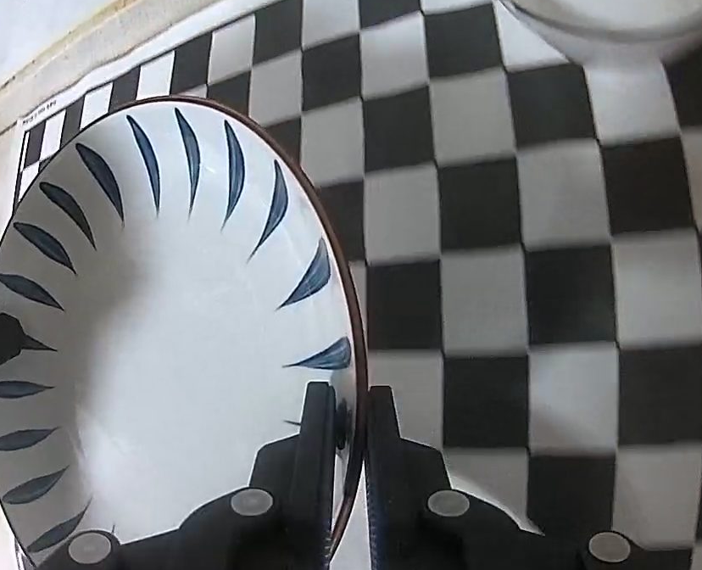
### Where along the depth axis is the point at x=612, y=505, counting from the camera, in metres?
0.186 m

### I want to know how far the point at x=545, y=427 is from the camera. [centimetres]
20.4 cm

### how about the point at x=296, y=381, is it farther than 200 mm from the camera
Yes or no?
no

